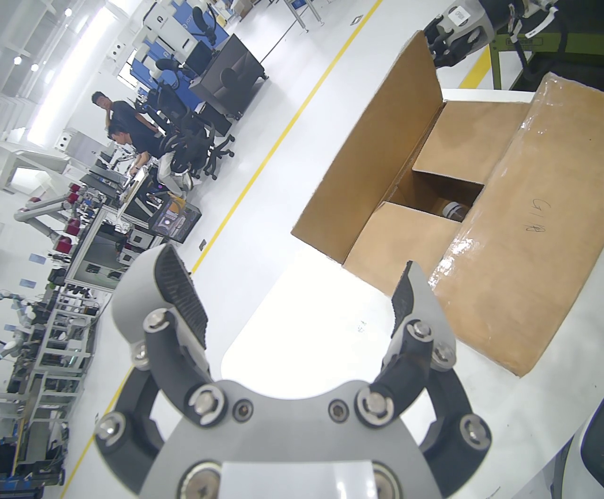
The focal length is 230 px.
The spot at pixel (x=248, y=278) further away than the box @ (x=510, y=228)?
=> Yes.
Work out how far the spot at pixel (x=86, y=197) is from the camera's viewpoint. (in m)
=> Approximately 2.8 meters.
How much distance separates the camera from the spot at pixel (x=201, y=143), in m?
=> Approximately 2.8 meters.
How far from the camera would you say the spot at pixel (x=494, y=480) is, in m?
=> Approximately 0.3 meters.
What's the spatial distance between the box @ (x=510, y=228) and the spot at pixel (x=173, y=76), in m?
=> Approximately 4.3 meters.
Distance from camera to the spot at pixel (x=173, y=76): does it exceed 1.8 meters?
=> Yes.
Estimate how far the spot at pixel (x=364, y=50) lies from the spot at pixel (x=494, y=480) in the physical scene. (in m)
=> Approximately 2.7 meters.
